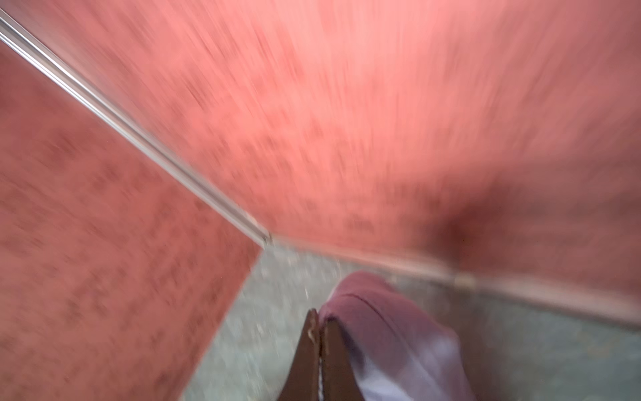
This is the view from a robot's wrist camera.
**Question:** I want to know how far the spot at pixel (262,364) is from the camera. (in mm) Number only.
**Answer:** 488

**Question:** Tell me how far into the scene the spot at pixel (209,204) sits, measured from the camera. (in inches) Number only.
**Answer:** 26.1

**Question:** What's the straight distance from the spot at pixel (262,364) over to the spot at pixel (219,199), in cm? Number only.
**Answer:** 41.7

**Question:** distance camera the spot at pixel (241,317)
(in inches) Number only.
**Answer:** 24.0

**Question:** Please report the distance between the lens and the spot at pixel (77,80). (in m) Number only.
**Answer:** 0.446

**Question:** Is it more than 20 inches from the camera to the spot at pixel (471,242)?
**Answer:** no

